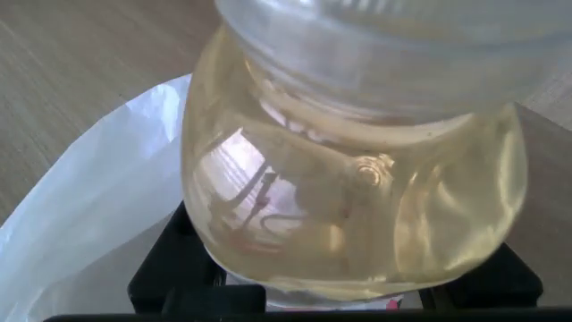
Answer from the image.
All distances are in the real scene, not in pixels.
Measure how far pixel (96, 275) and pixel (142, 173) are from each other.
8.0 cm
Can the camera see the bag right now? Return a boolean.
True
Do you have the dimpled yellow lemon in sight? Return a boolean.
False
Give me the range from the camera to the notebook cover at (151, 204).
No notebook cover visible
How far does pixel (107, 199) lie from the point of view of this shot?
22.5 cm
